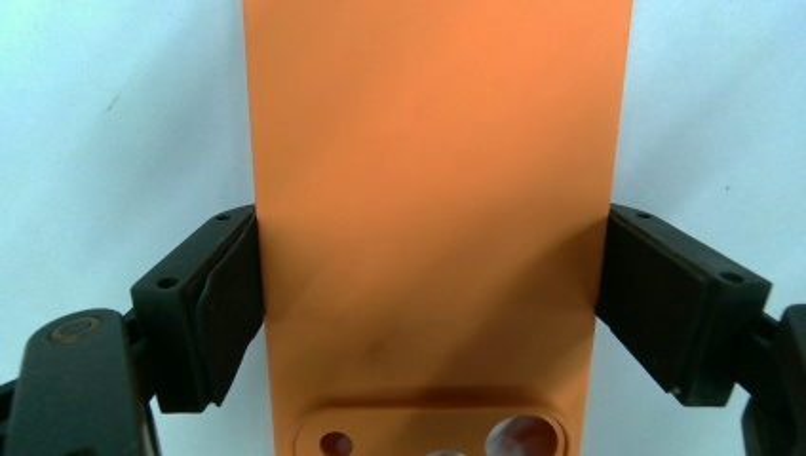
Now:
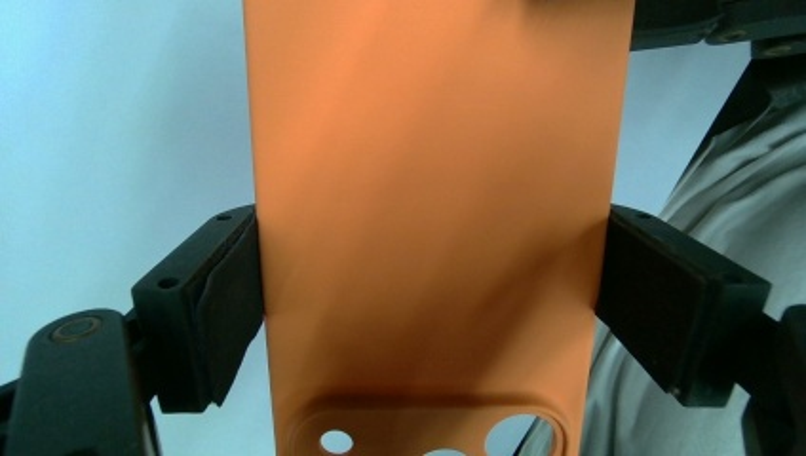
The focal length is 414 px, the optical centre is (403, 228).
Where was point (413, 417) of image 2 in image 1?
moved
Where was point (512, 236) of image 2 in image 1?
moved
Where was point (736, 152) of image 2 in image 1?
out of view
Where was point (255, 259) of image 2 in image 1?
on the gripper
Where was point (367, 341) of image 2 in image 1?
moved
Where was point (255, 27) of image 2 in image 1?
moved
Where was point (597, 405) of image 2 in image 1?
out of view
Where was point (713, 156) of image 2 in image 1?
out of view
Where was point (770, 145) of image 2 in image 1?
out of view
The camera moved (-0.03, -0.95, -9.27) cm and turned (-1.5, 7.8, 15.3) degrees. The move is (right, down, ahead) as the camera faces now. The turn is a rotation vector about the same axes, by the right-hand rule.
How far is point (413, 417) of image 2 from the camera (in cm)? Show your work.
In image 1: it moved, so can't triangulate
Depth by eye: about 9.0 cm
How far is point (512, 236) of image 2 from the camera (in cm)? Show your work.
In image 1: it moved, so can't triangulate
Depth by eye: about 8.2 cm
